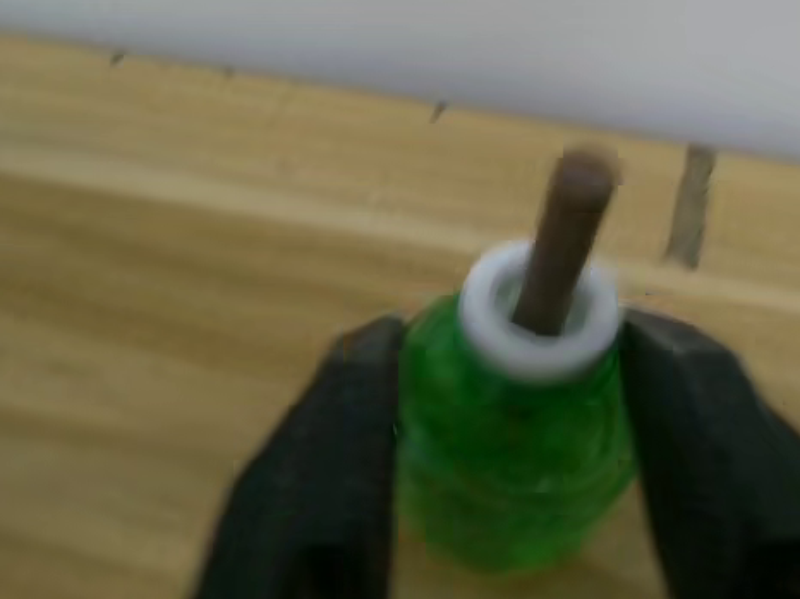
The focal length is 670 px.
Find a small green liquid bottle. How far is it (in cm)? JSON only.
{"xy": [515, 443], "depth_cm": 9.3}
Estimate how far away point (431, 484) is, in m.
0.101
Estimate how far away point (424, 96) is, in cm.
20.9
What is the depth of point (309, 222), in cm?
16.4
